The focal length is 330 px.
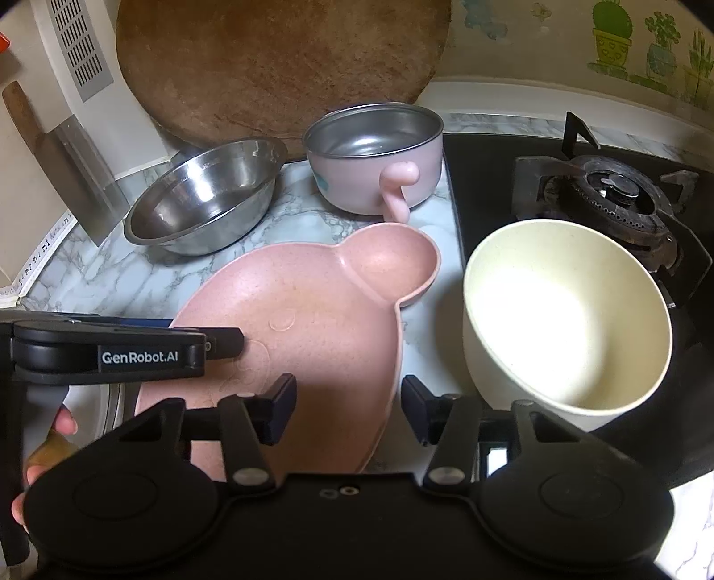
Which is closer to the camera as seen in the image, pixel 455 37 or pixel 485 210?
pixel 485 210

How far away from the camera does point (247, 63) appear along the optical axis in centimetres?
28.2

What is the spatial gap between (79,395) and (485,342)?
307mm

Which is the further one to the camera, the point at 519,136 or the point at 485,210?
the point at 519,136

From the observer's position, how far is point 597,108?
0.34 metres

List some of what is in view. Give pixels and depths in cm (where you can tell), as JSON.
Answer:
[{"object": "cream bowl", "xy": [567, 321], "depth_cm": 17.7}, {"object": "cleaver", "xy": [67, 164]}, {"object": "black gas hob", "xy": [602, 191], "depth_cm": 20.7}]

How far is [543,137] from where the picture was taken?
342mm

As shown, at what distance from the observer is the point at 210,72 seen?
0.28 metres

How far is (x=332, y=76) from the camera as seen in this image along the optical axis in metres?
0.30

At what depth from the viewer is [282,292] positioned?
22.3 cm

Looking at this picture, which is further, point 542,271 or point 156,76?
point 156,76

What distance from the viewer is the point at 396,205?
0.23m

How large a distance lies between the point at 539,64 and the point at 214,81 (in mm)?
441

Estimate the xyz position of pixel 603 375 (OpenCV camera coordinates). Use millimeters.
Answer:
(148, 42, 150)

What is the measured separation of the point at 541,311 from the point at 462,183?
16.9cm

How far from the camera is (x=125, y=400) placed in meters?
0.21

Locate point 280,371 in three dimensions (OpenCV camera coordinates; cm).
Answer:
(-4.3, 4.2, 20.0)

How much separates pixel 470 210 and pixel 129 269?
14.66 inches
